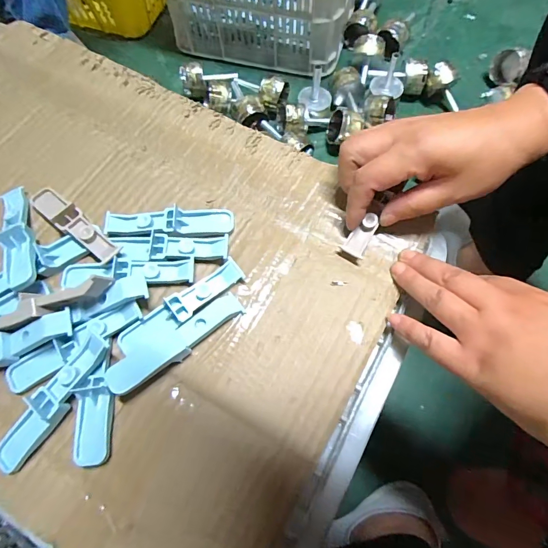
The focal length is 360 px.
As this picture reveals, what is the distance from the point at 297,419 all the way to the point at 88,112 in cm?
33.0

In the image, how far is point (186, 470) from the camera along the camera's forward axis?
0.233 m

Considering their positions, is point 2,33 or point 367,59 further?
point 367,59

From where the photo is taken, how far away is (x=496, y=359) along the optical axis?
20.1 centimetres

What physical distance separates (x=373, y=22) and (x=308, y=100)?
0.811ft

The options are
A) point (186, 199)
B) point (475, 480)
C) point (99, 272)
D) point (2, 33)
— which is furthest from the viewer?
point (475, 480)

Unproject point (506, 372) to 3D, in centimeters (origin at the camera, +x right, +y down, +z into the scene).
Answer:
(12.4, 5.2, 19.3)

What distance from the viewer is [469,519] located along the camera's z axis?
42.3 centimetres

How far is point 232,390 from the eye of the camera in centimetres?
24.6

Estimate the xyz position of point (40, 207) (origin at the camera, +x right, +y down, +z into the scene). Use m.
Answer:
(-0.190, -0.054, 0.295)

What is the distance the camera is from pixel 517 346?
19.7 centimetres

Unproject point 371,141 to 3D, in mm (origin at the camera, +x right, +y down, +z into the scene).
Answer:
(69, -94, 256)

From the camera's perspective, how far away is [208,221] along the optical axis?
289 mm

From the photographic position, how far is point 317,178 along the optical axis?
312 millimetres

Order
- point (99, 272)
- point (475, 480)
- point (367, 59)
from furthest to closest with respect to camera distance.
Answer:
1. point (367, 59)
2. point (475, 480)
3. point (99, 272)

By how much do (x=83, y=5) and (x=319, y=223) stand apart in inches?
33.29

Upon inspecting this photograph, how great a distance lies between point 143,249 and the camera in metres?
0.281

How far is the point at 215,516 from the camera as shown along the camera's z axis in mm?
223

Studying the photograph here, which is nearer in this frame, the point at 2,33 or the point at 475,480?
the point at 2,33

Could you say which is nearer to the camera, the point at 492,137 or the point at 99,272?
the point at 492,137

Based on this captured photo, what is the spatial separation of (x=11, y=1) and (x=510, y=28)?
3.180ft

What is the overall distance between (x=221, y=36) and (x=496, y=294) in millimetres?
763

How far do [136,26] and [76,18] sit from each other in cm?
13.8
